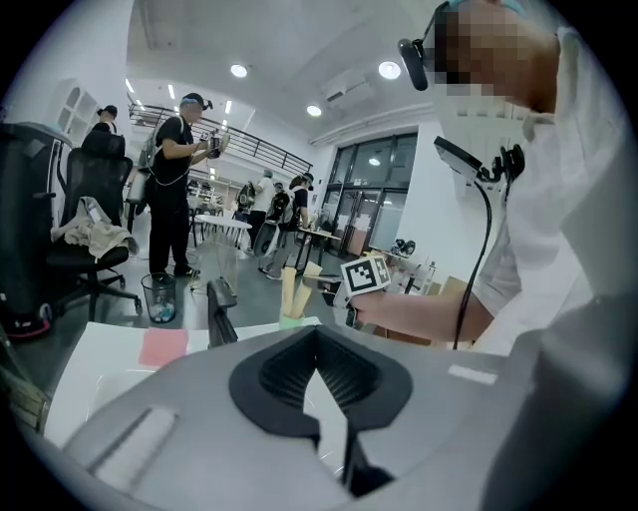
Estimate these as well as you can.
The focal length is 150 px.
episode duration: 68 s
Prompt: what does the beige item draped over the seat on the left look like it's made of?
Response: fabric

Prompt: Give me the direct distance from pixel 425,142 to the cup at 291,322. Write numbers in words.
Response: Four hundred eighty-eight centimetres

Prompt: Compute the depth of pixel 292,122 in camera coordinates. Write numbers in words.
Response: Five hundred twelve centimetres

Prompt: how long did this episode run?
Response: The episode ran for 68 s.

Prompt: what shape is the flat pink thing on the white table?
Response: roughly rectangular

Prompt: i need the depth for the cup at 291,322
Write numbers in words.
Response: Thirty-seven centimetres

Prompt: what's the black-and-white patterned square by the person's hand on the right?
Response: It's a fiducial marker, like an ArUco tag.

